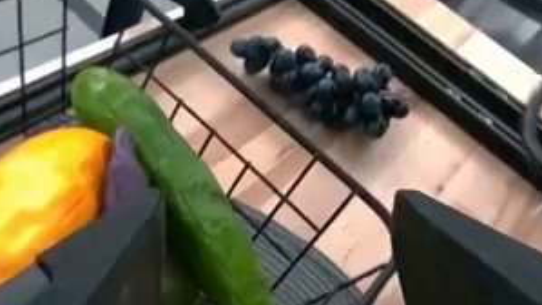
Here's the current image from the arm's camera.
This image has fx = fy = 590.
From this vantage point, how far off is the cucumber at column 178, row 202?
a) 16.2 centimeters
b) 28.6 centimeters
b) 28.6 centimeters
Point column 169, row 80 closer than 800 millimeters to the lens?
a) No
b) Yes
b) Yes
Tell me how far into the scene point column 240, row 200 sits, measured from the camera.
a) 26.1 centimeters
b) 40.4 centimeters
b) 40.4 centimeters
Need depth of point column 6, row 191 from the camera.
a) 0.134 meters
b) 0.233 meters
b) 0.233 meters
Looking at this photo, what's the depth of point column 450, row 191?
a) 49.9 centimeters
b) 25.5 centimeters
a) 49.9 centimeters
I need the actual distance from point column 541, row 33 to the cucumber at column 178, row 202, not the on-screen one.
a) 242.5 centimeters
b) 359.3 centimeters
a) 242.5 centimeters
